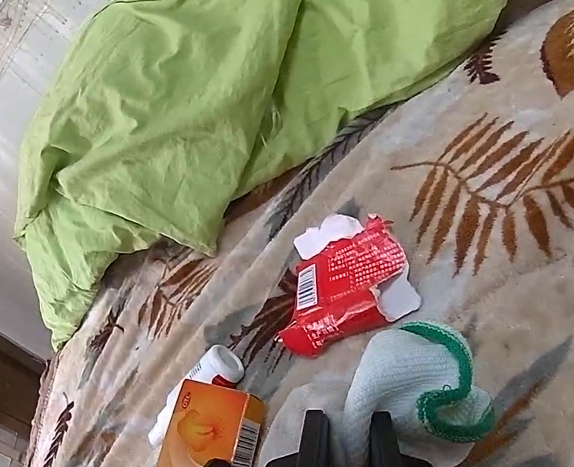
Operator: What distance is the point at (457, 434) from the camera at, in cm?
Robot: 10.3 centimeters
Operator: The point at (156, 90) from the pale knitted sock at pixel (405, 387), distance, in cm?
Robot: 41.0 centimeters
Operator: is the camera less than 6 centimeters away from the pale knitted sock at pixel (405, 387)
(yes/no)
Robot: No
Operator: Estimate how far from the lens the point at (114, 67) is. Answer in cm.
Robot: 43.9 centimeters
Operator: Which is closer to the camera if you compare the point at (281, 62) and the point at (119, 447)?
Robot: The point at (119, 447)
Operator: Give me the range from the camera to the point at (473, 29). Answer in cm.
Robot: 35.6 centimeters
